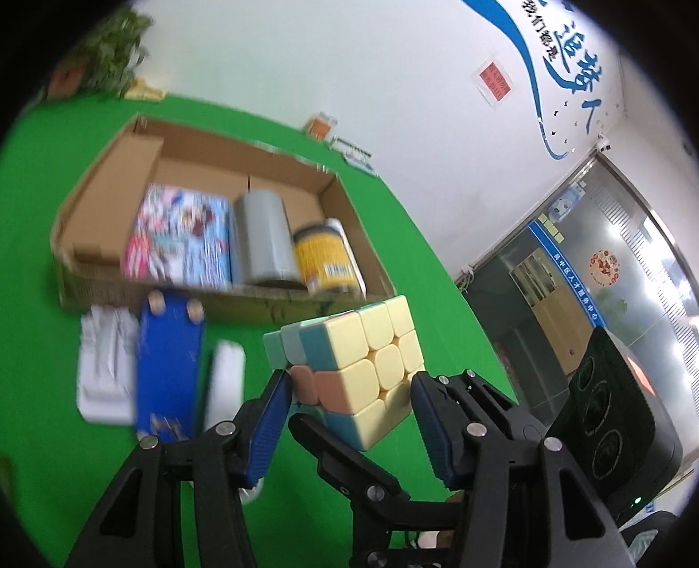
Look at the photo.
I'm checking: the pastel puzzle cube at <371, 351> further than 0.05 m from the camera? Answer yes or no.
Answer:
yes
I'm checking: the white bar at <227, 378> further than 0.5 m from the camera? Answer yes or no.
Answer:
no
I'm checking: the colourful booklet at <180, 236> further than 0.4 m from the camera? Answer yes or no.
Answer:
no
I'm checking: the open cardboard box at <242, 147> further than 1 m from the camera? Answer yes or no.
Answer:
no
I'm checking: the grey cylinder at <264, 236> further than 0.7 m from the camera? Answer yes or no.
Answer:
no
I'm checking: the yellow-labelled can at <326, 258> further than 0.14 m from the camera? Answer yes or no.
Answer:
yes
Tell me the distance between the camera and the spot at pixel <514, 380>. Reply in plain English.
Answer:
The camera is 2.093 m from the spot at pixel <514, 380>.
